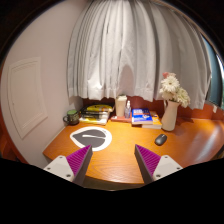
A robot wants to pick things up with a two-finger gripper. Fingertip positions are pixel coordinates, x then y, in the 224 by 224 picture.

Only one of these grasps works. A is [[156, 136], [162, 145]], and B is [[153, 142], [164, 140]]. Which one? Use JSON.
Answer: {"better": "A", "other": "finger_hits_object"}

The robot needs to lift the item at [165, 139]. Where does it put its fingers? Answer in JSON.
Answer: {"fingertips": [[156, 137], [165, 143]]}

